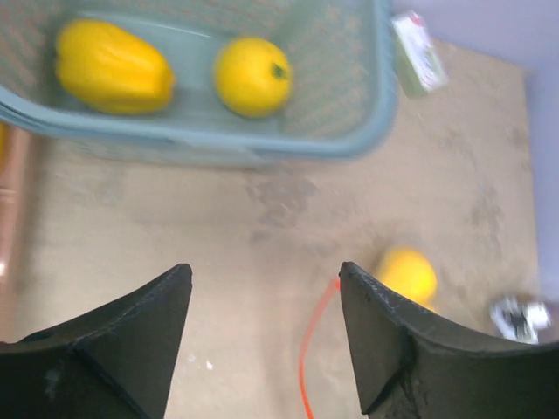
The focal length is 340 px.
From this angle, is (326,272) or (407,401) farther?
(326,272)

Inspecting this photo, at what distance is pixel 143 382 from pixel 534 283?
744 mm

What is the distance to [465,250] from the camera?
557 mm

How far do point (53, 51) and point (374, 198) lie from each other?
1.330ft

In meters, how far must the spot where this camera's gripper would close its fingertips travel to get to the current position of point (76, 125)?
0.135

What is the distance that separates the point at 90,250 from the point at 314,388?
30.8 centimetres

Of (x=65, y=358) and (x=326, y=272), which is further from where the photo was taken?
(x=326, y=272)

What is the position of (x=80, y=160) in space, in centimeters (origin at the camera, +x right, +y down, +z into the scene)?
(-20.2, -5.2, 33.4)

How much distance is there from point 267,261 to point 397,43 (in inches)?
14.62

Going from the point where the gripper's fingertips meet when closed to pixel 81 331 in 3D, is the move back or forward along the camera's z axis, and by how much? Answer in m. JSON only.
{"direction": "back", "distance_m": 0.072}

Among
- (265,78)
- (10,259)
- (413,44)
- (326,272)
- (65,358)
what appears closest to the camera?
(65,358)

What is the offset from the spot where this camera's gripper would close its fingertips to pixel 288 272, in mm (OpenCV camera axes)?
(14, 50, 273)

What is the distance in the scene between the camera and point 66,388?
0.062 metres

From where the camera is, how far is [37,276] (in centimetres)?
31.3

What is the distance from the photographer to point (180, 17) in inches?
14.35

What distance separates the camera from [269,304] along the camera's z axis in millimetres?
407

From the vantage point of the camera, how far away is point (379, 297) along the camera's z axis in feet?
0.330

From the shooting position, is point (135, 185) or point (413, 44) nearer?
point (135, 185)

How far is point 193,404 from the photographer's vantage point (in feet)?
1.189

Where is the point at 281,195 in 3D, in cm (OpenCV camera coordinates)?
(-0.3, -2.2, 42.4)

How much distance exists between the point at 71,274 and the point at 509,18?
701 millimetres

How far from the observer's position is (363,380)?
0.108 metres

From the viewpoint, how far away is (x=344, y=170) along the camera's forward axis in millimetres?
467

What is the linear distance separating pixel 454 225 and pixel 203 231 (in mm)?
406

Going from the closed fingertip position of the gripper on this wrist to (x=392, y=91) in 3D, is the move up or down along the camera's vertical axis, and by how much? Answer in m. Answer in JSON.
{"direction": "up", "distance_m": 0.125}

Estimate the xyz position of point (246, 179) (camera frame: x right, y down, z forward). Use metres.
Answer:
(-0.044, -0.039, 0.406)

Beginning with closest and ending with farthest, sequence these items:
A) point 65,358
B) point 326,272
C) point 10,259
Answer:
point 65,358 → point 10,259 → point 326,272
